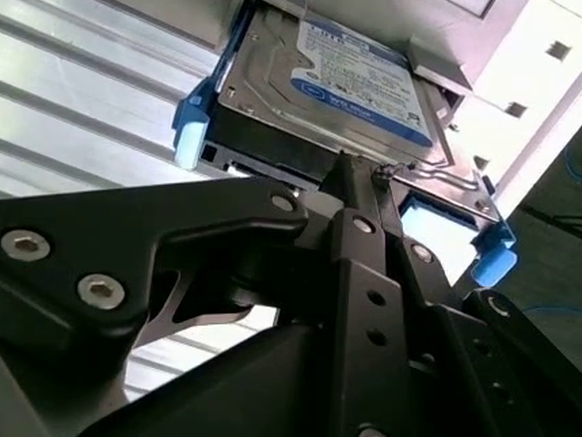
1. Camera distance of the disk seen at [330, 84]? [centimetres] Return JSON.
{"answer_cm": 20.4}
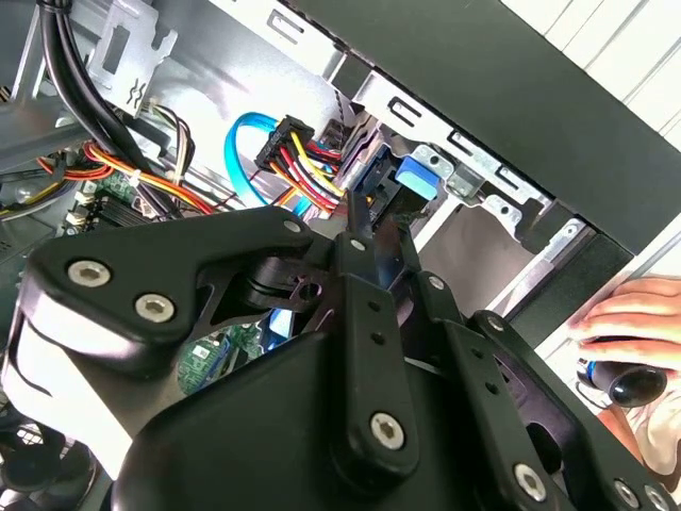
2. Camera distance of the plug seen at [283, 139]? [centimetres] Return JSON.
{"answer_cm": 16.8}
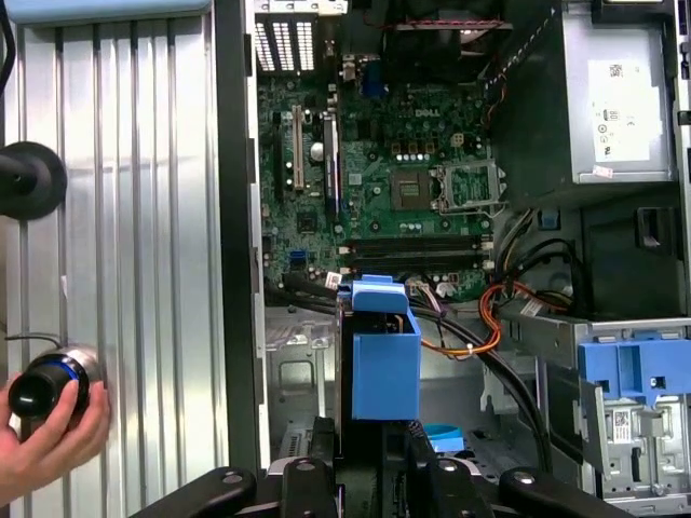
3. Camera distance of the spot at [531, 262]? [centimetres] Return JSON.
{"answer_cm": 46.1}
